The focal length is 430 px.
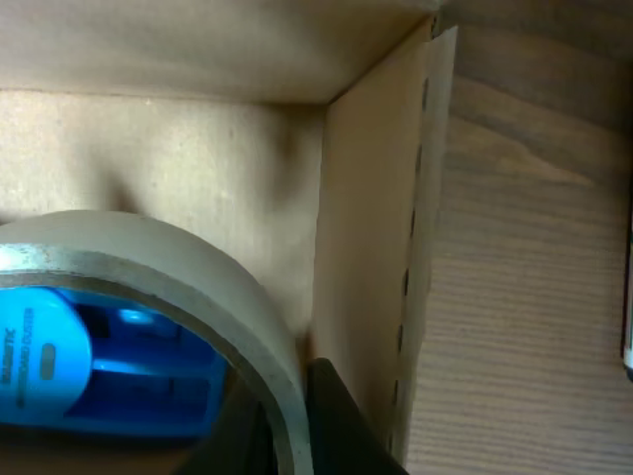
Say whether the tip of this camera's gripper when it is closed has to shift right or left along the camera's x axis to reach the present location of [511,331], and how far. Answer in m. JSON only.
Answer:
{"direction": "right", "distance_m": 0.091}

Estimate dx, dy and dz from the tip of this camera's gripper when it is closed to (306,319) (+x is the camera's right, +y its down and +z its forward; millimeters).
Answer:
(2, 0, 82)

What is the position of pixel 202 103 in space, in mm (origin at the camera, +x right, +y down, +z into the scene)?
(-42, -50, 156)

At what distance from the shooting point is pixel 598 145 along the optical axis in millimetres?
182

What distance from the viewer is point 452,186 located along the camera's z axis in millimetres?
177

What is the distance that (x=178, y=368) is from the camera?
0.488ft

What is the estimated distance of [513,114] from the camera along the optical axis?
17.5cm

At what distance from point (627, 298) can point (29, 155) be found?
0.250 metres

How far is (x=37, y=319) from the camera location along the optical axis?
0.135m

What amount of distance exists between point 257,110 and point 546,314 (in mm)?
151

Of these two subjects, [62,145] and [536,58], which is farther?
[536,58]

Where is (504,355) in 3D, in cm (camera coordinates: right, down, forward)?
(8.3, 5.2, 19.4)

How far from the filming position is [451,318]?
0.187m

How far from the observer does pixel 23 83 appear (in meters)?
0.137

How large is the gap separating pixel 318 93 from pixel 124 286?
99 mm

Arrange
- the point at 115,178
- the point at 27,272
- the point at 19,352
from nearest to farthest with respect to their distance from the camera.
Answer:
1. the point at 27,272
2. the point at 19,352
3. the point at 115,178

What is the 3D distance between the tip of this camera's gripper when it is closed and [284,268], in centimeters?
8.1

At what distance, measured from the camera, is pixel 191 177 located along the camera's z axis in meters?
0.161

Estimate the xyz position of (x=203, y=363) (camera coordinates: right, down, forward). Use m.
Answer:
(-0.041, 0.045, 0.152)

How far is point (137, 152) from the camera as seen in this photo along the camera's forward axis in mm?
156

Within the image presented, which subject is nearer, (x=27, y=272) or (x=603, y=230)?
(x=27, y=272)

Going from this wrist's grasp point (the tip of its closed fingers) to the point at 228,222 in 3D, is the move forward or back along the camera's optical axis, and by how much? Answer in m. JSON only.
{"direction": "forward", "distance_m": 0.071}

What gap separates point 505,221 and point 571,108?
0.170 ft

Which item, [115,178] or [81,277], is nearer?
[81,277]

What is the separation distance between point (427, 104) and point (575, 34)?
13.2cm

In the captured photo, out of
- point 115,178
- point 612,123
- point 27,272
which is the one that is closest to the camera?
point 27,272

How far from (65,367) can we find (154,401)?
0.033 meters
